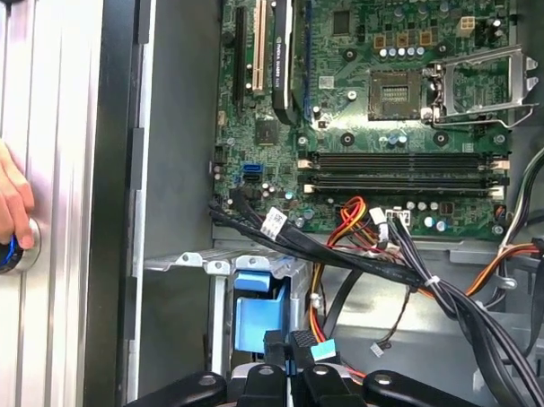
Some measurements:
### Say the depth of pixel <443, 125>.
11.4 inches.

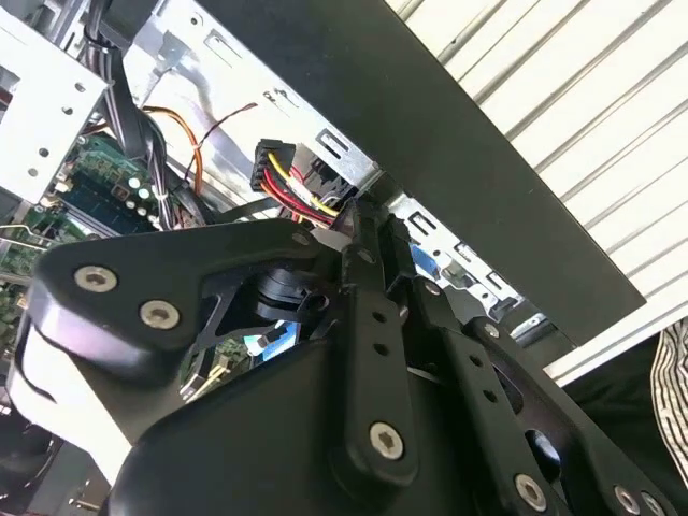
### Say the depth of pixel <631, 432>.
27.6 inches.

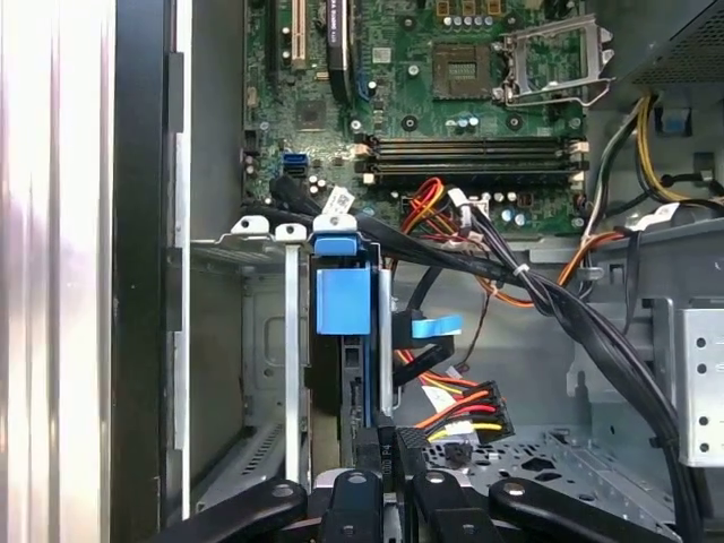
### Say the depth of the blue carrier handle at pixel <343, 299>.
7.1 inches.

